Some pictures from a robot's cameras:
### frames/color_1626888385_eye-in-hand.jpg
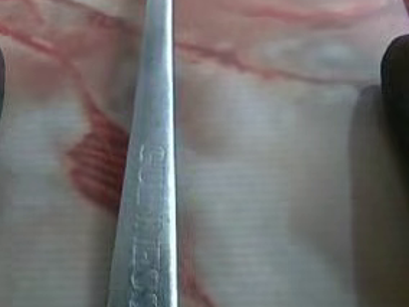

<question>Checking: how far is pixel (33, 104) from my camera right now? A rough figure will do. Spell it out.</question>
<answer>Ten centimetres.</answer>
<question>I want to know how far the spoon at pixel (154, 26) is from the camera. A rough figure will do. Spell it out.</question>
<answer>Eleven centimetres.</answer>
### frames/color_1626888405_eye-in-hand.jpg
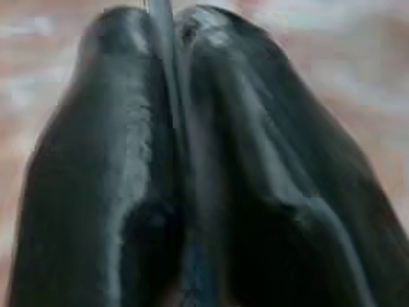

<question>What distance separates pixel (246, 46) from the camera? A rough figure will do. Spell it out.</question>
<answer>Eight centimetres.</answer>
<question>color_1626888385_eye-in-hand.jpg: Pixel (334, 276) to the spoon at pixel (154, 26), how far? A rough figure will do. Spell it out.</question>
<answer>Five centimetres.</answer>
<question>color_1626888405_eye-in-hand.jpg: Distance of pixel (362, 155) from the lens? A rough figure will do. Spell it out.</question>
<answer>Seven centimetres.</answer>
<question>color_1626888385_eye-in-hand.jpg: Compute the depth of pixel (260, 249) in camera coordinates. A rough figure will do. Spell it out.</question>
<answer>Ten centimetres.</answer>
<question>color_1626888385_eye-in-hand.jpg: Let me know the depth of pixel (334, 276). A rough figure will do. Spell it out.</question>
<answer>Ten centimetres.</answer>
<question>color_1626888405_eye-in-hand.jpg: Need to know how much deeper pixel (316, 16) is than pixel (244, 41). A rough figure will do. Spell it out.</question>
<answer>Twenty-six centimetres.</answer>
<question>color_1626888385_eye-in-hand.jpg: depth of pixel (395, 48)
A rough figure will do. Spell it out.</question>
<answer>Ten centimetres.</answer>
